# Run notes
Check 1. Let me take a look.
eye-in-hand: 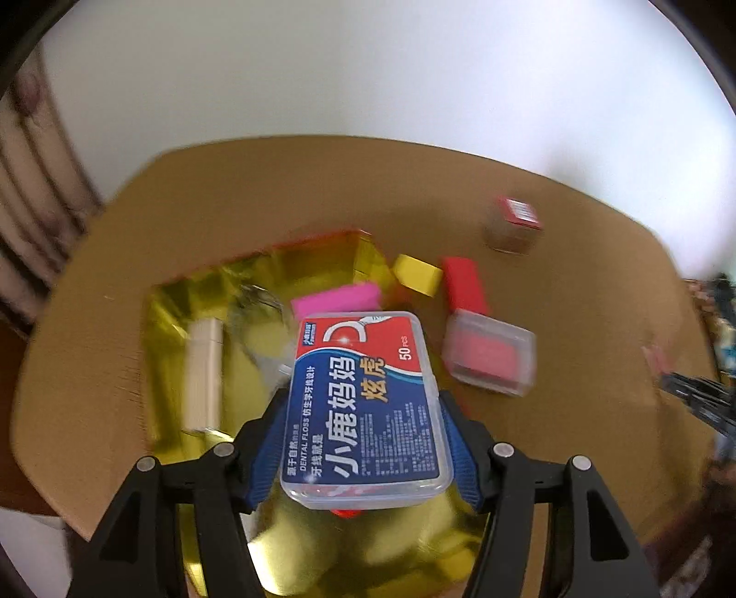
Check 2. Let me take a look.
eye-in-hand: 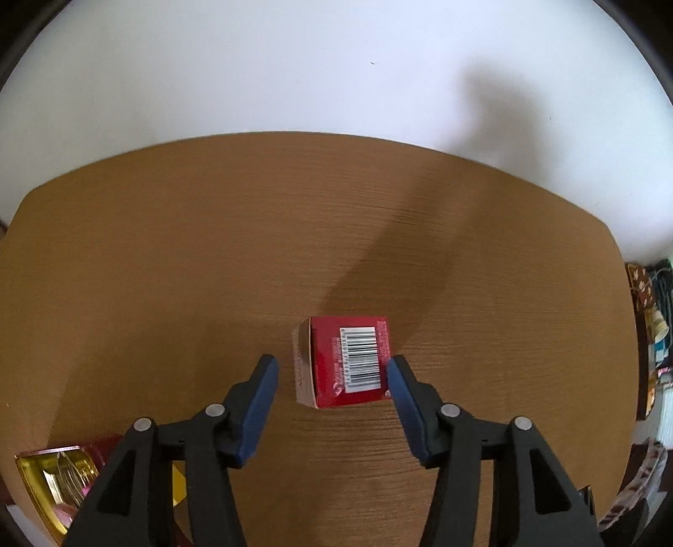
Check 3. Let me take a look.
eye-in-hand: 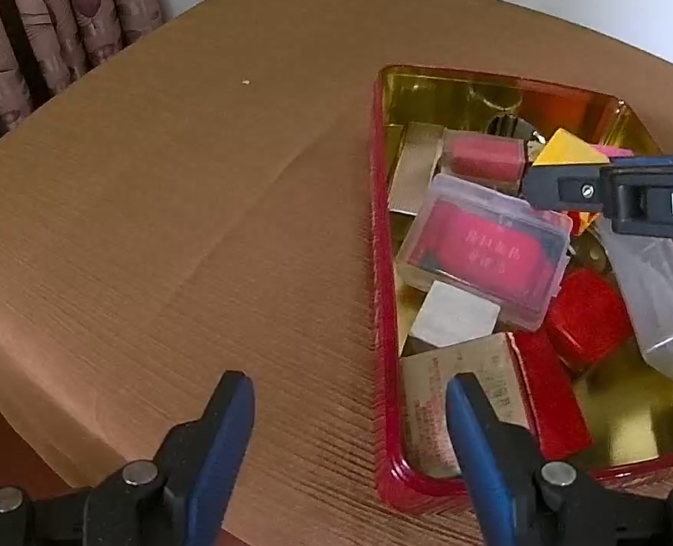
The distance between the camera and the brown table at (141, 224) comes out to 26cm.
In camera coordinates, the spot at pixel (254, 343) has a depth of 21cm.
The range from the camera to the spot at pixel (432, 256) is 20cm.
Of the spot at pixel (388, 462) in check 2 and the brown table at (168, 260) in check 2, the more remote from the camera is the brown table at (168, 260) in check 2.
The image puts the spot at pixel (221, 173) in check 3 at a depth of 28cm.
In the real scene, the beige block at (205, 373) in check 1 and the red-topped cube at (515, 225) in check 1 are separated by 28cm, point to point.
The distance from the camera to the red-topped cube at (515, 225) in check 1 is 23cm.
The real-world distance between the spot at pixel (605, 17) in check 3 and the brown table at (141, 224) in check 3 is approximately 51cm.
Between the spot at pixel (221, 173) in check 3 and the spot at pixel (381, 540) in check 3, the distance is 22cm.
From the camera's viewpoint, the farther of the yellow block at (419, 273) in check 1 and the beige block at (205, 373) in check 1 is the yellow block.
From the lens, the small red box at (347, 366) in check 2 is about 10cm away.
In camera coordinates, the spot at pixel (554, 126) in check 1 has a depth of 30cm.
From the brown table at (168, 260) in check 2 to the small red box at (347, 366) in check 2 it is 13cm.
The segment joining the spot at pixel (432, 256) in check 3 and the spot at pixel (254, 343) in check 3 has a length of 9cm.
